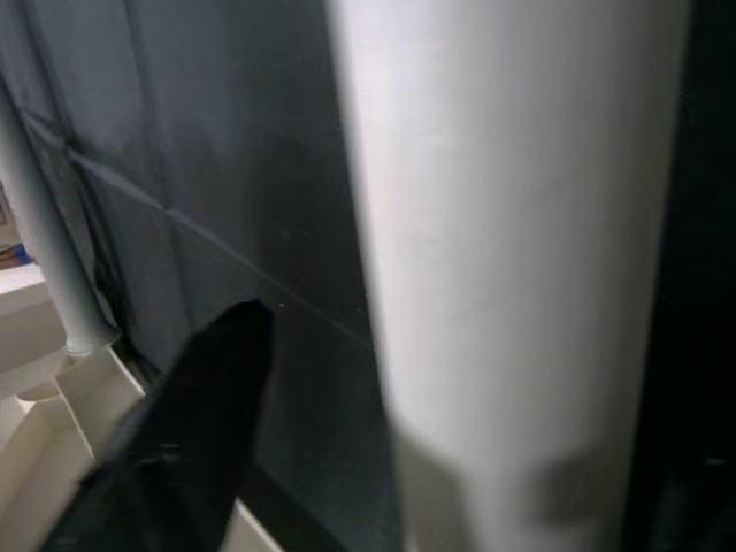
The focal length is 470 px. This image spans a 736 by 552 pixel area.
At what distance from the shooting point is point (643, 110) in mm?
62

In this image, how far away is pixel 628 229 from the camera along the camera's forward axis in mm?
68

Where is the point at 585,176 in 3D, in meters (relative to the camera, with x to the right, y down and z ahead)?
(0.030, -0.013, 0.064)

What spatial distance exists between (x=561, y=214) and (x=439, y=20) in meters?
0.03

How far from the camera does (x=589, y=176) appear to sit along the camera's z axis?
0.209 ft

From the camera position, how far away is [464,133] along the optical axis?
0.07 meters

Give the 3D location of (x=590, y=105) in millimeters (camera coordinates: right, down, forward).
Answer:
(29, -22, 61)

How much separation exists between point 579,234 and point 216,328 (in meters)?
0.07

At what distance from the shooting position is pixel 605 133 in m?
0.06

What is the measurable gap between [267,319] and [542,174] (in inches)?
2.32

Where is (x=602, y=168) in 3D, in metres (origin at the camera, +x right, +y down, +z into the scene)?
(0.032, -0.014, 0.064)

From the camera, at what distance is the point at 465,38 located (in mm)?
60

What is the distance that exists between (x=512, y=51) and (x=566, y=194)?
0.02m

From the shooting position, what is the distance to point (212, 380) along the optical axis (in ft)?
0.24

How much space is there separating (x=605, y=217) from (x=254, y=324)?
63mm

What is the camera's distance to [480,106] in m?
0.06

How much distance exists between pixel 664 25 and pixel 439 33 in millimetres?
31

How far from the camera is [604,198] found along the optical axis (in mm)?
65
